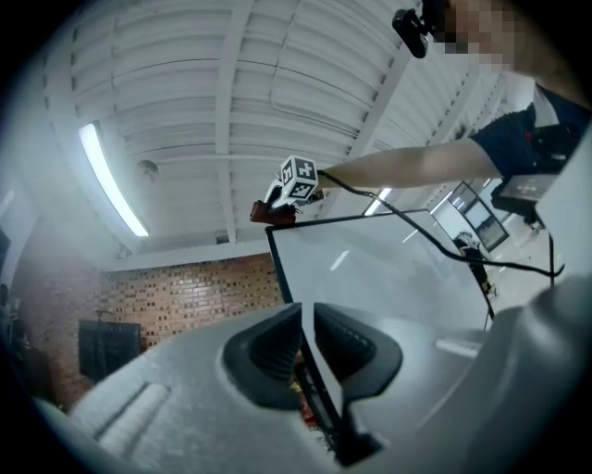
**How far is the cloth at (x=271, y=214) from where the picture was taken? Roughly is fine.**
The cloth at (x=271, y=214) sits about 17 inches away.

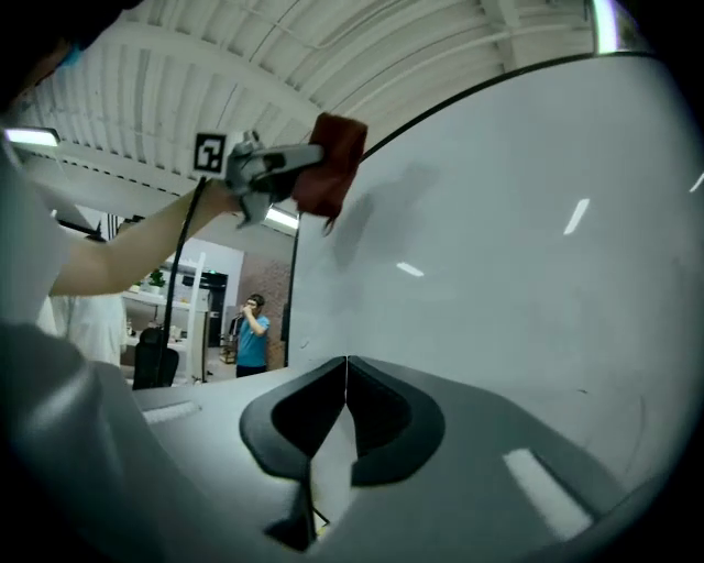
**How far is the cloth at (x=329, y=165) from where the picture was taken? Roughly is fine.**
The cloth at (x=329, y=165) sits about 8 inches away.

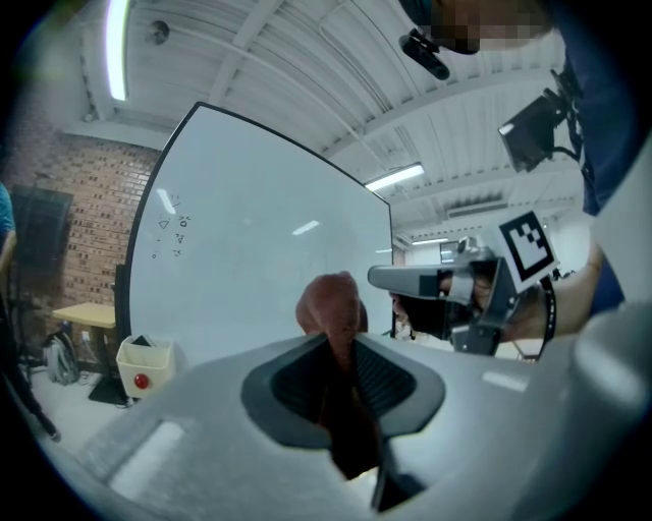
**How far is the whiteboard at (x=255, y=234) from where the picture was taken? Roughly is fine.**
The whiteboard at (x=255, y=234) sits about 17 inches away.

